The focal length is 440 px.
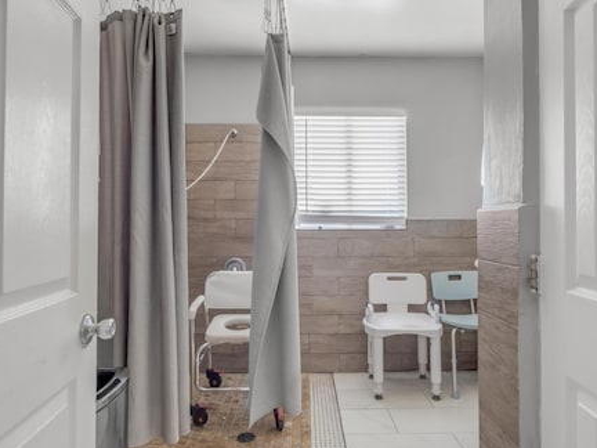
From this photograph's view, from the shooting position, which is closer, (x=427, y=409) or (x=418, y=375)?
(x=427, y=409)

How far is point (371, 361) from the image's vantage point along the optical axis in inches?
128

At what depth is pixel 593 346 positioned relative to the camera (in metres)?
0.86

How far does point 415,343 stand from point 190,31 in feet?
9.35

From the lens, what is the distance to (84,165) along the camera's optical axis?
1.01 m

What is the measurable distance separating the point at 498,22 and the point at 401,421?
2.23m

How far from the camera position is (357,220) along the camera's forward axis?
11.7 feet

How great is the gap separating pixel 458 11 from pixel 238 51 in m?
1.63

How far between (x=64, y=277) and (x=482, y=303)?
3.90 feet

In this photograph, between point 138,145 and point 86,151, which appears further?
point 138,145

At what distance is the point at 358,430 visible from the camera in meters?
2.51

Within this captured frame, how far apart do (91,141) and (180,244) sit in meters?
0.62

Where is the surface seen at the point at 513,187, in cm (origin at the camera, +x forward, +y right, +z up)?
(119, 59, 10)

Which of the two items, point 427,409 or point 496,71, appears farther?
point 427,409

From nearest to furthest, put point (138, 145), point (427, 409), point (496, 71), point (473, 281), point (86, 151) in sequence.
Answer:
point (86, 151) → point (496, 71) → point (138, 145) → point (427, 409) → point (473, 281)

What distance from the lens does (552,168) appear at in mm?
1033

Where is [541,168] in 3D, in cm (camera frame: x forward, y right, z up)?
(109, 61, 14)

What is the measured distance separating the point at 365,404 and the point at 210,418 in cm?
98

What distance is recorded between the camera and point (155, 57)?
5.32ft

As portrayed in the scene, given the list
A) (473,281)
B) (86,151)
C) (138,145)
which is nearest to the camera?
(86,151)

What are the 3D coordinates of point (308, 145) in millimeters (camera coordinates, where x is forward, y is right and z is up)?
(3561, 87, 630)

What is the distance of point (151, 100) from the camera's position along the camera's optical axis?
63.1 inches

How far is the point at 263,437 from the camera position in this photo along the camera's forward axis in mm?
2402
